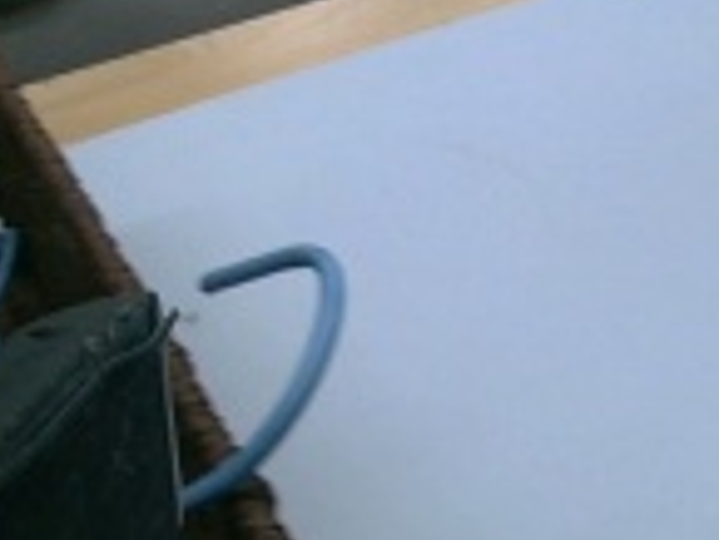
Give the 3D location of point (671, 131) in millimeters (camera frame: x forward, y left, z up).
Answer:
(448, -134, 60)

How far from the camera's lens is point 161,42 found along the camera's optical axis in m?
1.689

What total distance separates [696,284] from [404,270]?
10.6 centimetres

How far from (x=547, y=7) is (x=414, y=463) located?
29.7 cm

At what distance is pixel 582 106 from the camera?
0.466m

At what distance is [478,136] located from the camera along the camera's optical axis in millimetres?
454

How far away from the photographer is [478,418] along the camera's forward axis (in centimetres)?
33.7

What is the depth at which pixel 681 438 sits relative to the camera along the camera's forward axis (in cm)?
32.1

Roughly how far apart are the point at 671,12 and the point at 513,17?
0.080 m

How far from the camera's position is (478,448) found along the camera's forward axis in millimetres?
327

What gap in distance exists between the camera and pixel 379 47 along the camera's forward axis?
1.698 ft

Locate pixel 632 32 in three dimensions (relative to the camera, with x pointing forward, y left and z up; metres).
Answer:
(0.514, -0.134, 0.116)

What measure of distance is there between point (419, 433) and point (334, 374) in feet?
0.125

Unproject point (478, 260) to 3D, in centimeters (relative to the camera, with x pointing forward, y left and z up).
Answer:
(39.5, -4.5, 0.4)

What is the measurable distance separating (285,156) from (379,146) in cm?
3.9

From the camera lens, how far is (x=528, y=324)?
1.203 ft

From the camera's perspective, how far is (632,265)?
0.384m

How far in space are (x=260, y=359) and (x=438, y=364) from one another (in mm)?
59
